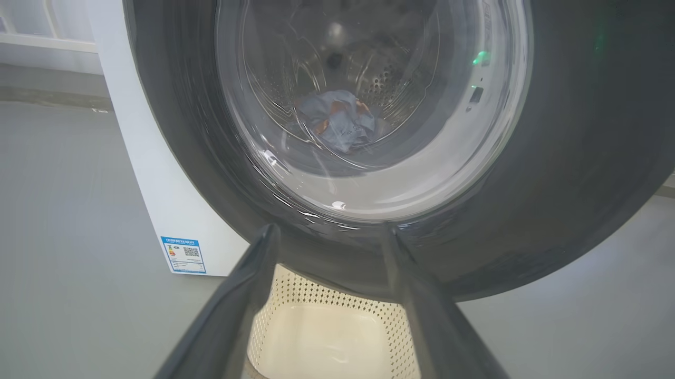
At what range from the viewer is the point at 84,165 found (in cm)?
69.2

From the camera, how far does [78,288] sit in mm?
457

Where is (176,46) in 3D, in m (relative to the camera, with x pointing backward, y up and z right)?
(-0.256, 0.142, -0.166)

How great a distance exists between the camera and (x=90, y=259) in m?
0.505

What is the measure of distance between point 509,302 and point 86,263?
3.022 feet

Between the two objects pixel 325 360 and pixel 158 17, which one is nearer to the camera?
pixel 158 17

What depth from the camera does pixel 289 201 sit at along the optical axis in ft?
1.184

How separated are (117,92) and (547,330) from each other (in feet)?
2.877

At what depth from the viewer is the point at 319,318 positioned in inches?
20.02

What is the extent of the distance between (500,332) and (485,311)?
4.8 cm

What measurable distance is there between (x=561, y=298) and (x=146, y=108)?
92.9 centimetres

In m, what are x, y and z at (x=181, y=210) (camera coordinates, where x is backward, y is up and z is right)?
(-0.408, -0.044, -0.252)

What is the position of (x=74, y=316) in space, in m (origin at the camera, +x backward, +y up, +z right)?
(-0.417, -0.231, -0.459)

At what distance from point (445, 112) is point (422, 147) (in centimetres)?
5.9

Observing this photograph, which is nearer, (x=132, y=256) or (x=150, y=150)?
(x=150, y=150)

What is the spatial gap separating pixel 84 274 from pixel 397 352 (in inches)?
24.30

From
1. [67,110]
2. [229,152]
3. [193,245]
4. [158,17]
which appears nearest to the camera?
[158,17]

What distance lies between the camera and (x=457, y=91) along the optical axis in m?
0.342

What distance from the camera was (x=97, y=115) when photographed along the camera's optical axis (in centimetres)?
88.6

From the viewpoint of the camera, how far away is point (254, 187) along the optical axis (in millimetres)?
352

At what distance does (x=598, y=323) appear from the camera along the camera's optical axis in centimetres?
56.3

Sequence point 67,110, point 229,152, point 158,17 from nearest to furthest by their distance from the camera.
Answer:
point 158,17 < point 229,152 < point 67,110

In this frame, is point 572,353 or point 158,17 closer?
point 158,17
